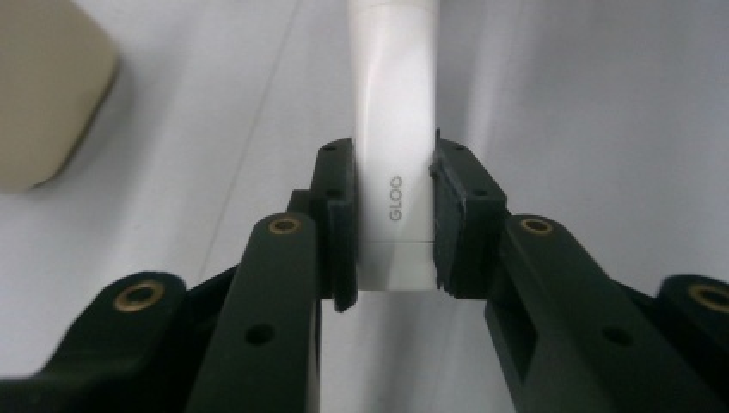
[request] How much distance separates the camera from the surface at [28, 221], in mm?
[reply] ~157 mm.
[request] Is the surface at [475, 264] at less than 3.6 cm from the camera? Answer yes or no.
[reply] No.
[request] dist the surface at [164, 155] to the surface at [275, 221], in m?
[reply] ~0.102 m.
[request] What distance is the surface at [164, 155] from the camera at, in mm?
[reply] ~154 mm.
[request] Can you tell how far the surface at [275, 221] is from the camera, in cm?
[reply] ~7.9 cm.
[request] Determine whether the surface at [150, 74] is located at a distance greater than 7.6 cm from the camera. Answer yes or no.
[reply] Yes.
